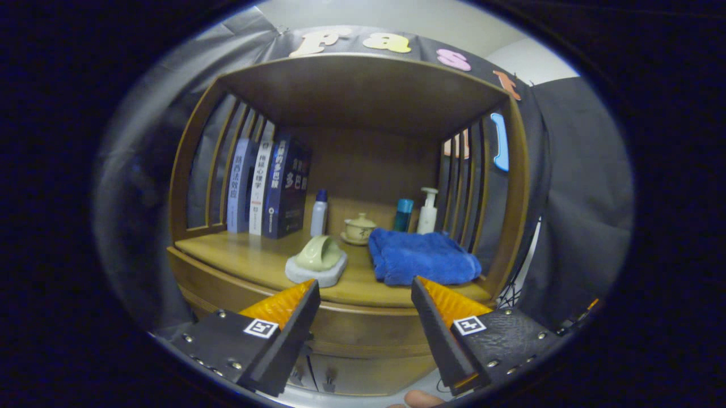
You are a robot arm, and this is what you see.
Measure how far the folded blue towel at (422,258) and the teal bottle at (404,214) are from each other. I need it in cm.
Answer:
21.8
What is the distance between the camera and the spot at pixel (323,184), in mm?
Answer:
535
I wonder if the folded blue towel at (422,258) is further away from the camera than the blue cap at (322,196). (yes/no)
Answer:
no
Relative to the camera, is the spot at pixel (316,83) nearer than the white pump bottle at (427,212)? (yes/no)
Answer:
yes
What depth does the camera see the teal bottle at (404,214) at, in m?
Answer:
0.457
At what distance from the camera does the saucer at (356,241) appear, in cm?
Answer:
43.2
